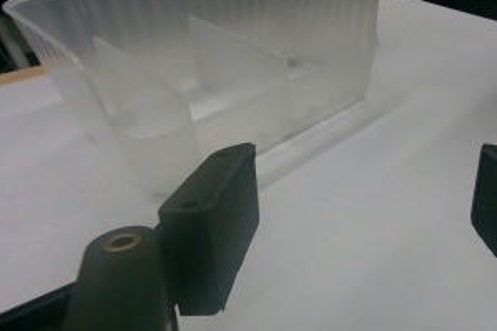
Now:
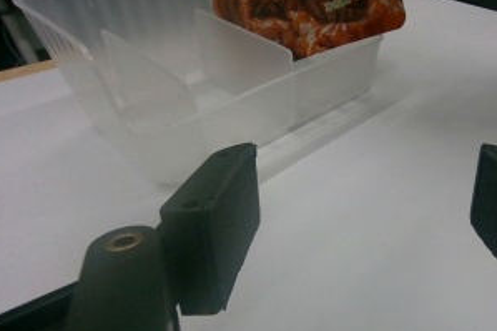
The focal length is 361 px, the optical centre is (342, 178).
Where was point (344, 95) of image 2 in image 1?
[340, 103]
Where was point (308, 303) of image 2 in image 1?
[305, 316]
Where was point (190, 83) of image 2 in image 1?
[184, 91]
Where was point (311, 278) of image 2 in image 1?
[308, 290]
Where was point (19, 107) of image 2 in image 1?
[7, 115]
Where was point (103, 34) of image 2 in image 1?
[95, 41]
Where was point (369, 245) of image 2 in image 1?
[367, 255]
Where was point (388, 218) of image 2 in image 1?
[385, 228]
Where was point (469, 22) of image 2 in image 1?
[463, 29]
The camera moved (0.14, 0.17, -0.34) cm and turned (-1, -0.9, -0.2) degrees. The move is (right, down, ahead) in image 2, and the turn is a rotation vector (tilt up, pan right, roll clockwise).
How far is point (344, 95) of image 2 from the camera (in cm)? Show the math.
In image 1: (340, 103)
Lens distortion: small
With the camera's turn undone = (340, 103) rotated by (1, 0.9, 0.2) degrees = (346, 96)
Parallax in x = 346 − 344 = 2 px, too small to triangulate
Depth ≈ 31.3 cm
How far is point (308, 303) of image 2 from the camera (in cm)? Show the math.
In image 1: (305, 316)
Lens distortion: small
With the camera's turn undone = (305, 316) rotated by (1, 0.9, 0.2) degrees = (310, 309)
Parallax in y = 309 − 303 = 6 px, too small to triangulate
Depth ≈ 17.6 cm
